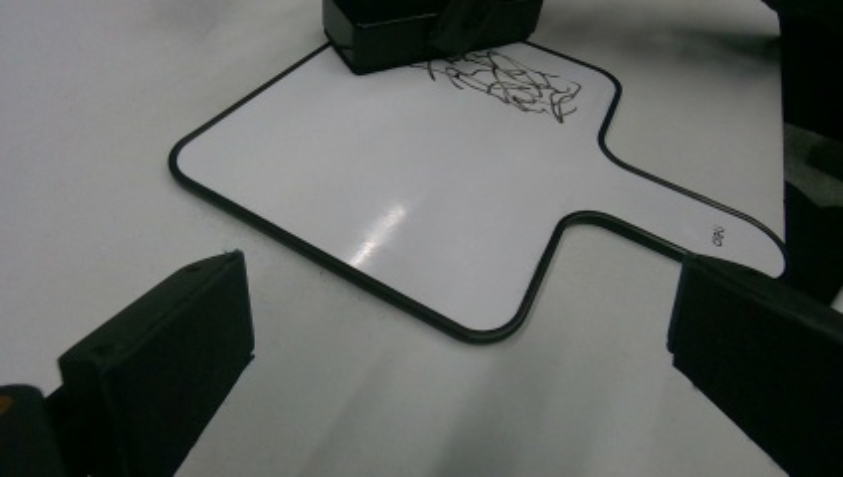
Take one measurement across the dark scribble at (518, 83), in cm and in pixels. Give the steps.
Actual size ≈ 7.6 cm
Endpoints: (446, 59), (572, 102)
Size in pixels = sqrt((572 - 446)^2 + (102 - 59)^2) = 133 px
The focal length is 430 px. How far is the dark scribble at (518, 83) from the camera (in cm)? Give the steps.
Depth = focal length * actual size / size in pixels = 430 * 7.6 / 133 = 24.6 cm
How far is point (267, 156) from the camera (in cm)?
19.0
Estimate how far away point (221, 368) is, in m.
0.078
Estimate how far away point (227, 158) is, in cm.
18.7
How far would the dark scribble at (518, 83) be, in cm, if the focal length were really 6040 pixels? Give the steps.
Depth = focal length * actual size / size in pixels = 6040 * 7.6 / 133 = 345.1 cm
